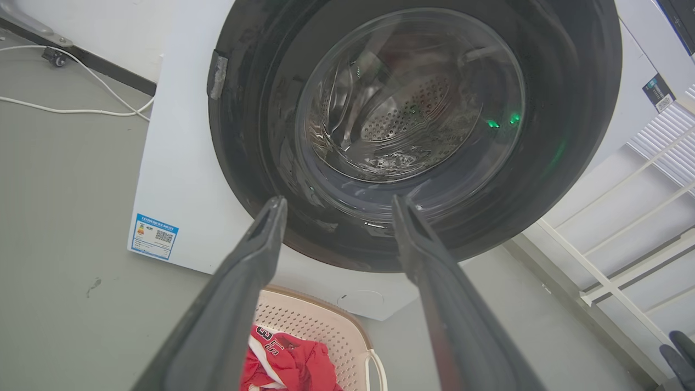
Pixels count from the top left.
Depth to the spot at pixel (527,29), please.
27.6 centimetres

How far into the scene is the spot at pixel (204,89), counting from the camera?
31.7 centimetres

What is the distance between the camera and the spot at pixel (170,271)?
55.2 centimetres

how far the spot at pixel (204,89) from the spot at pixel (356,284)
47.9 centimetres

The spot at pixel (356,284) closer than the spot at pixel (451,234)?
no

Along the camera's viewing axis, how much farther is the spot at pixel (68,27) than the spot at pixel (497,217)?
32.0 centimetres

